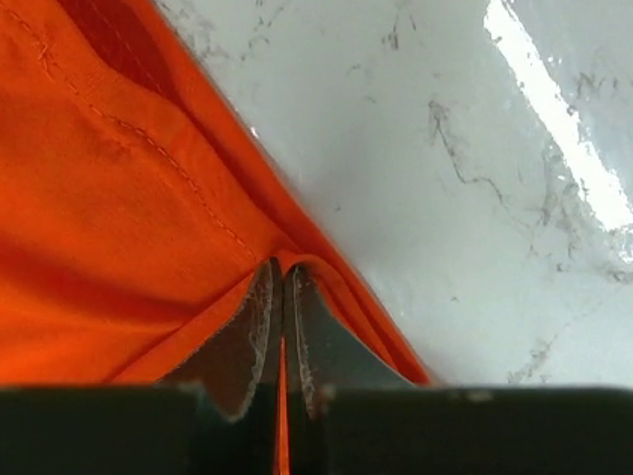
**Question:** Estimate the camera's range to the spot at (597, 246). Answer in cm. Use a full sentence.
**Answer:** The spot at (597, 246) lies at roughly 14.3 centimeters from the camera.

**Question:** Estimate the camera's range to the spot at (33, 144). Answer in cm. Use a full sentence.
**Answer:** The spot at (33, 144) lies at roughly 14.7 centimeters from the camera.

**Question:** Estimate the camera's range to the spot at (377, 187). Answer in cm. Use a full sentence.
**Answer:** The spot at (377, 187) lies at roughly 14.3 centimeters from the camera.

**Question:** Estimate the camera's range to the spot at (342, 260). Answer in cm. Use a full sentence.
**Answer:** The spot at (342, 260) lies at roughly 15.2 centimeters from the camera.

**Question:** Estimate the camera's range to the spot at (373, 361). Answer in cm. Use a full sentence.
**Answer:** The spot at (373, 361) lies at roughly 8.9 centimeters from the camera.

**Question:** Estimate the camera's range to the spot at (410, 261). Answer in cm. Use a full sentence.
**Answer:** The spot at (410, 261) lies at roughly 15.1 centimeters from the camera.

